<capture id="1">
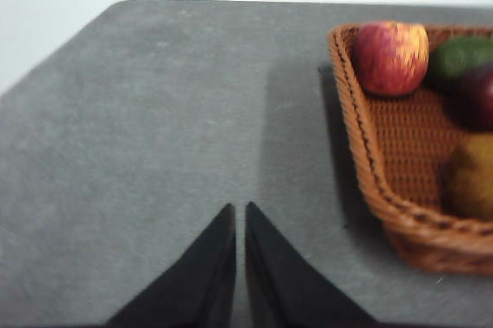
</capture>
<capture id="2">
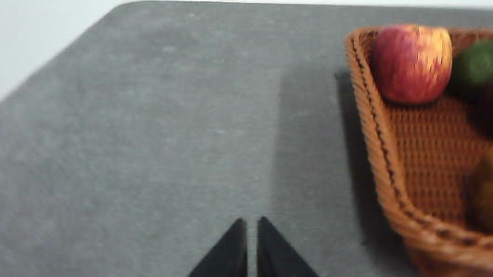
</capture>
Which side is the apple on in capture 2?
right
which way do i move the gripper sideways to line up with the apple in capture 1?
right
